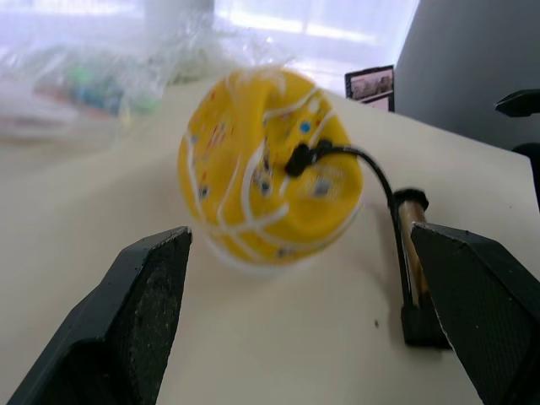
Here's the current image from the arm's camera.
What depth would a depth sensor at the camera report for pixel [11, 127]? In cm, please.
38.9 cm.
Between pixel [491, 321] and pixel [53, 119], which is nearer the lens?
Pixel [491, 321].
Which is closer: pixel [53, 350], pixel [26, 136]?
Pixel [53, 350].
